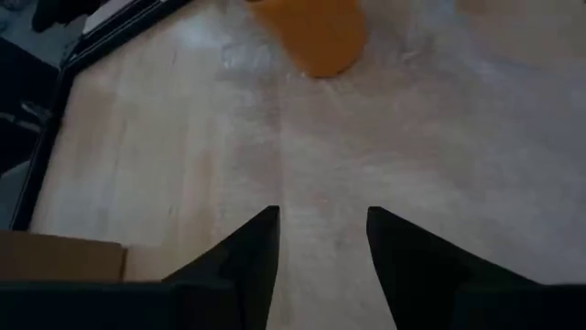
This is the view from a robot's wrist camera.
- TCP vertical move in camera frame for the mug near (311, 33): up
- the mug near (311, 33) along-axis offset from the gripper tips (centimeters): 16.0
